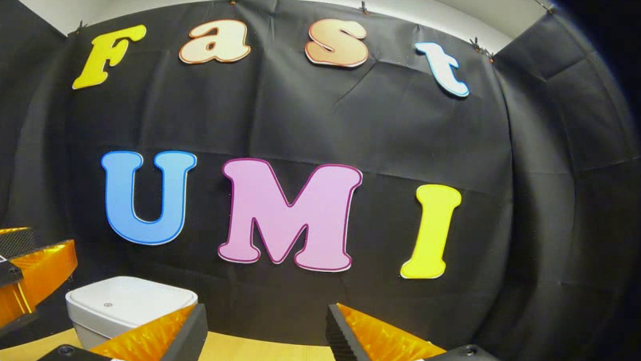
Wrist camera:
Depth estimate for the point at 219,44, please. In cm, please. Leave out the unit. 66.2
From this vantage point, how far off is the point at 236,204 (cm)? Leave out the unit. 60.3
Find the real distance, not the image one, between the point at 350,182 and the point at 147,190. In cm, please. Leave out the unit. 55.2
